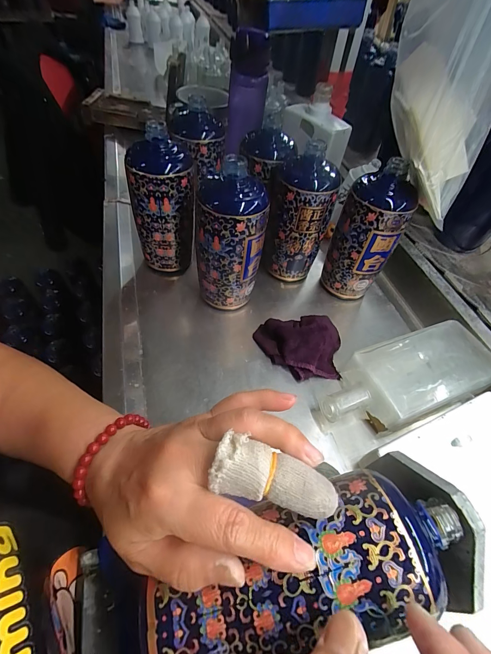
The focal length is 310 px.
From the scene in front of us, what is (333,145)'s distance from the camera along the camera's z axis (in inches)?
18.50

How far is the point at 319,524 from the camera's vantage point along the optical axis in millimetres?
176

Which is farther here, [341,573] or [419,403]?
[419,403]

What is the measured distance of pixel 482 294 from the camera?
18.64 inches

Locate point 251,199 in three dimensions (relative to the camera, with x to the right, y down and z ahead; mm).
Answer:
(7, -136, 332)

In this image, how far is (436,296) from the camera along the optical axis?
460 millimetres

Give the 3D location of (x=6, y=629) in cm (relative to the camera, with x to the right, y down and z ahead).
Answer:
(-13.1, 16.6, 17.2)

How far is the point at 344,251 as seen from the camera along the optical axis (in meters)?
0.416

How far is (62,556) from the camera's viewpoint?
0.808 ft

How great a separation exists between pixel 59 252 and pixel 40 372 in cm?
108.9

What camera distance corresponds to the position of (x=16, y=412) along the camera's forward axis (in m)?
0.243

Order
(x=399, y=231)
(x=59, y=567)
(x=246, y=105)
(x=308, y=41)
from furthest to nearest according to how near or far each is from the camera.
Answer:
(x=308, y=41) > (x=246, y=105) > (x=399, y=231) > (x=59, y=567)

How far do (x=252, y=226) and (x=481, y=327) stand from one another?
1.095 feet

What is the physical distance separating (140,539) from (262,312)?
33.2cm

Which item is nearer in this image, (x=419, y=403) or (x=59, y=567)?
(x=59, y=567)

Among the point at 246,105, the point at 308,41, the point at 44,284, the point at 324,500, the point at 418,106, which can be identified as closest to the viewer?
the point at 324,500

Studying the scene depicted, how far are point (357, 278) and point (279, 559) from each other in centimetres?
37.1

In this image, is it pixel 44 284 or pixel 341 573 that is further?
pixel 44 284

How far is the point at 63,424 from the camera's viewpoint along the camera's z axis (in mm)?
222

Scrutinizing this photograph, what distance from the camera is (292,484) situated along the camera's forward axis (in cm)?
15.4

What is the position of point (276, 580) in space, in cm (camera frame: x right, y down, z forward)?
(1.6, 13.2, 16.3)

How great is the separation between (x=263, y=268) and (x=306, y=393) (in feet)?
0.682

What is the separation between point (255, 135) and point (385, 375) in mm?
357
